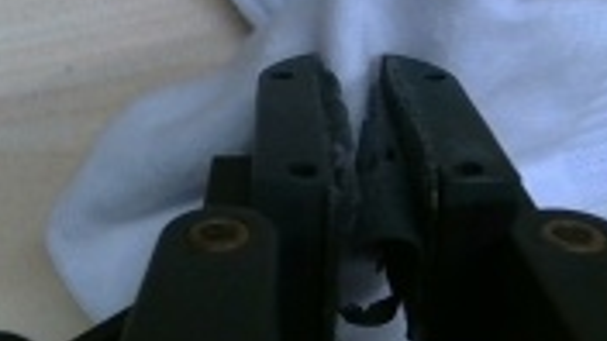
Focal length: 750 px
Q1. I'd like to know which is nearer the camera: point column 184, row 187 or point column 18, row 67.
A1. Point column 184, row 187.

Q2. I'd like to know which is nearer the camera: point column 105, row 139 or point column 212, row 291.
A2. Point column 212, row 291.

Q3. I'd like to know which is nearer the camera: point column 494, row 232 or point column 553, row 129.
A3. Point column 494, row 232.

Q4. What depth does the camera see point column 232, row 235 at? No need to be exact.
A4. 0.07 meters.

